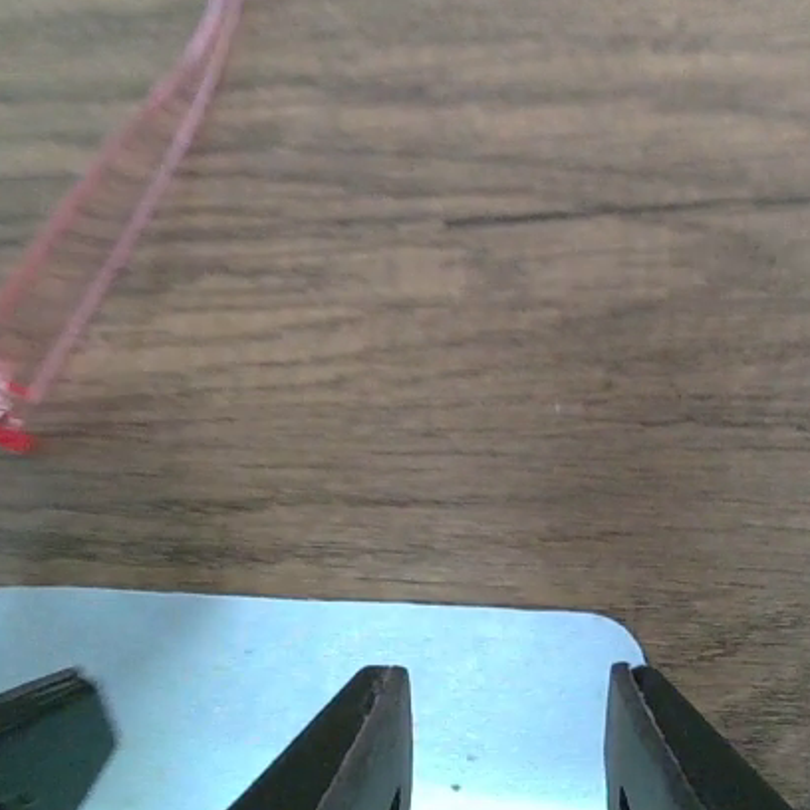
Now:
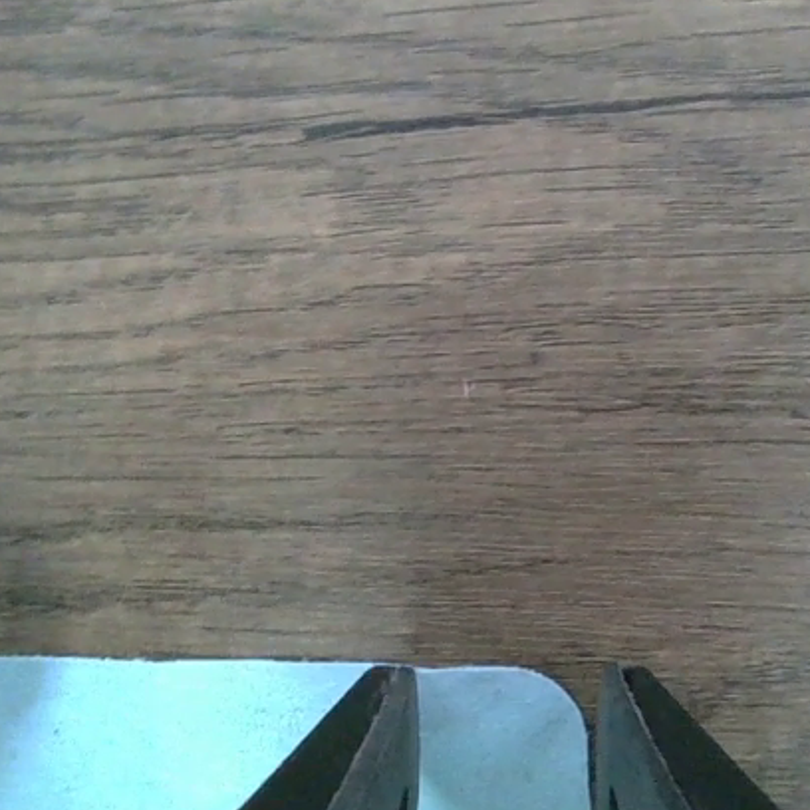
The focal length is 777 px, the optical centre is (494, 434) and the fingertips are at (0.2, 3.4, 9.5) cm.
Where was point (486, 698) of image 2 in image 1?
[567, 635]
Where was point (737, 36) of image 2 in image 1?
[757, 159]
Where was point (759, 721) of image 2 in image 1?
[772, 656]
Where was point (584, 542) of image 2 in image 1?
[642, 520]
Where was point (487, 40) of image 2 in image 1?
[576, 160]
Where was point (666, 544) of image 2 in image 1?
[703, 523]
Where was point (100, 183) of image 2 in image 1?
[295, 257]
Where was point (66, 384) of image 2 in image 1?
[265, 398]
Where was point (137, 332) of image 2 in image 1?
[318, 362]
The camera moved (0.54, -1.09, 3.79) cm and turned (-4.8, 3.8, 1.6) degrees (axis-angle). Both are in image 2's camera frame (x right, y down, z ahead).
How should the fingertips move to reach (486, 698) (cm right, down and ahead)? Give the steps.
Match in image 1: (567, 635)
Lens distortion: small
Corrected for the turn = (567, 635) rotated by (4.8, -3.8, -1.6) degrees = (519, 565)
Disparity in y = 565 − 698 = -133 px
Pixels from centre = 565 − 434 = 131 px
Depth = (focal length × move down − pixels from centre × move ahead) ÷ disparity = (777 × (-1.09) − 131 × 3.79) ÷ (-133) = (-846.93 − 496.49) ÷ (-133) = -1343.42 ÷ (-133) = 10.1 cm
Right of the camera = (x − centre x) × depth ÷ focal length = (486 − 494) × 10.1 ÷ 777 = -0.1 cm
Down from the camera = (y − centre y) × depth ÷ focal length = (698 − 434) × 10.1 ÷ 777 = 3.4 cm
Offset = (right, down, depth) − fingertips = (-0.1, 3.4, 10.1) − (0.2, 3.4, 9.5) = (-0.3, 0.0, 0.6) cm
Between the fingers? maybe
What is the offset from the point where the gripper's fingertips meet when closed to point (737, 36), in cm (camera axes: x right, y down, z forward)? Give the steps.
Match in image 1: (757, 159)
Lens distortion: small
Corrected for the turn = (757, 159) rotated by (4.8, -3.8, -1.6) degrees = (700, 83)
Disparity in y = 83 − 36 = 47 px
Pixels from centre = 83 − 434 = -351 px
Depth = (focal length × move down − pixels from centre × move ahead) ÷ disparity = (777 × (-1.09) − (-351) × 3.79) ÷ 47 = (-846.93 − (-1330.29)) ÷ 47 = 483.36 ÷ 47 = 10.3 cm
Right of the camera = (x − centre x) × depth ÷ focal length = (737 − 494) × 10.3 ÷ 777 = 3.2 cm
Down from the camera = (y − centre y) × depth ÷ focal length = (36 − 434) × 10.3 ÷ 777 = -5.3 cm
Offset = (right, down, depth) − fingertips = (3.2, -5.3, 10.3) − (0.2, 3.4, 9.5) = (3.0, -8.7, 0.8) cm
Between the fingers? no
